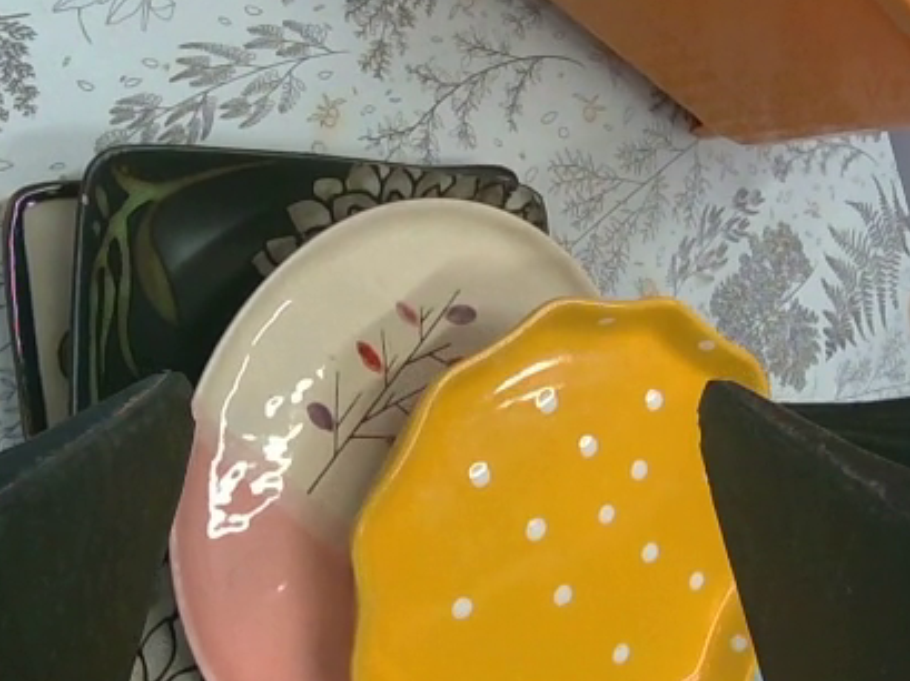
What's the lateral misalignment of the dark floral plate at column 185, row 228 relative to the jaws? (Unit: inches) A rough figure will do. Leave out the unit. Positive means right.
-3
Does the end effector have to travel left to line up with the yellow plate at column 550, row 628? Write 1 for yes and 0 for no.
0
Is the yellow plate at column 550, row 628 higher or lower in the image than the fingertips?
lower
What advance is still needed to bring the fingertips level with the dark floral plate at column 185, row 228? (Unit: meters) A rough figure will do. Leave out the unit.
0.12
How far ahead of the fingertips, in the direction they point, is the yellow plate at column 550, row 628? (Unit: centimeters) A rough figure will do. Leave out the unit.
3
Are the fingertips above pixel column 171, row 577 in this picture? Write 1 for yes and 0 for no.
1
